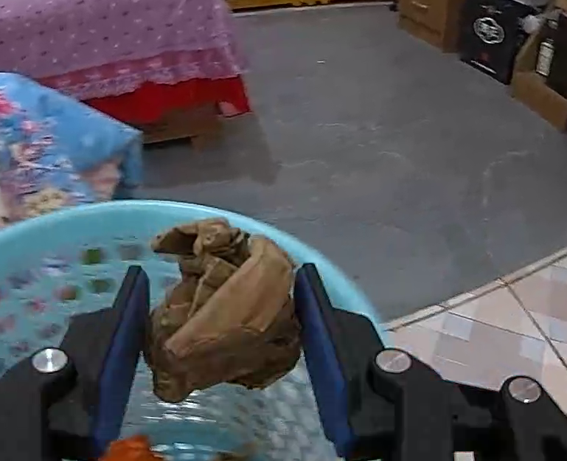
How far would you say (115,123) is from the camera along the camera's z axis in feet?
1.813

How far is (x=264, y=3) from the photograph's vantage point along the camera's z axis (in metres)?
2.268

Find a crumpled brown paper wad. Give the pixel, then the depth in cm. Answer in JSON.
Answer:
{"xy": [225, 322], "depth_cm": 10.0}

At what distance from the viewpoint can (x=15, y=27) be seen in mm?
809

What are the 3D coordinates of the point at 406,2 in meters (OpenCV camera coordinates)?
(0.626, -1.058, 1.932)

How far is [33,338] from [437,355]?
0.660 meters

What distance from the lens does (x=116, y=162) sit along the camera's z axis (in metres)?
0.555

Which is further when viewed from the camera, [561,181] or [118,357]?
[561,181]

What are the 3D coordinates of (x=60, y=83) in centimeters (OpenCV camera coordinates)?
(-51.3, -33.1, 92.1)

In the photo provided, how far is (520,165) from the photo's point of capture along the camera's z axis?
1.143 m

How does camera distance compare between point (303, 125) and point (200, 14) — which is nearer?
point (200, 14)

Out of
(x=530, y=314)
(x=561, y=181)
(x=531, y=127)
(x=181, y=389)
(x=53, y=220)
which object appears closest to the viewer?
(x=181, y=389)

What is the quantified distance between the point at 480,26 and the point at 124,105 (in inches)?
55.20

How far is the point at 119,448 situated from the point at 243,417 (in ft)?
0.352

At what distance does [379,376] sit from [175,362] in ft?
0.154

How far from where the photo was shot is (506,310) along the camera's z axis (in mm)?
795

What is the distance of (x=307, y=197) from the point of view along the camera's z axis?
1061 mm

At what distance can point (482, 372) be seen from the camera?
2.310ft
